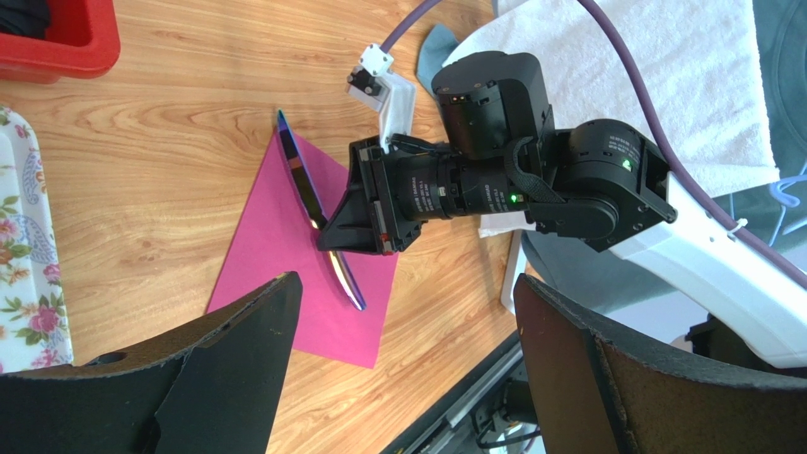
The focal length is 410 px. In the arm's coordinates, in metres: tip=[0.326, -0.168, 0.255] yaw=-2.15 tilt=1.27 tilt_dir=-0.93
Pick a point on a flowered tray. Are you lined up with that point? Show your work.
Flowered tray: at (34, 333)
Spot straight below the gripper: (168, 303)
Offset right in the image ~ -0.073 m
Offset up in the image ~ -0.022 m
Image right, in the arm's axes = (cos(yaw), sin(yaw)) = (cos(-2.15), sin(-2.15)) = (-0.547, -0.837)
Image up, in the arm's axes = (-sin(yaw), cos(yaw)) = (0.837, -0.547)
Move = offset right * image right + offset up * image up = -0.073 * (-0.547, -0.837) + (-0.022) * (0.837, -0.547) = (0.022, 0.073) m
New position = tip + move = (0.326, -0.168) + (0.022, 0.073) = (0.348, -0.095) m
Distance to move = sqrt(0.022**2 + 0.073**2) = 0.076 m
Lined up (within 0.02 m)? 0.076 >= 0.02, so no
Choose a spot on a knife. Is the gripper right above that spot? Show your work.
Knife: at (309, 199)
Spot straight below the gripper: (168, 303)
Offset right in the image ~ 0.108 m
Offset up in the image ~ 0.107 m
Image right, in the arm's axes = (cos(yaw), sin(yaw)) = (cos(-2.15), sin(-2.15)) = (-0.547, -0.837)
Image up, in the arm's axes = (-sin(yaw), cos(yaw)) = (0.837, -0.547)
Move = offset right * image right + offset up * image up = 0.108 * (-0.547, -0.837) + 0.107 * (0.837, -0.547) = (0.030, -0.149) m
New position = tip + move = (0.326, -0.168) + (0.030, -0.149) = (0.356, -0.317) m
Distance to move = sqrt(0.030**2 + (-0.149)**2) = 0.152 m
Lined up (within 0.02 m)? 0.152 >= 0.02, so no
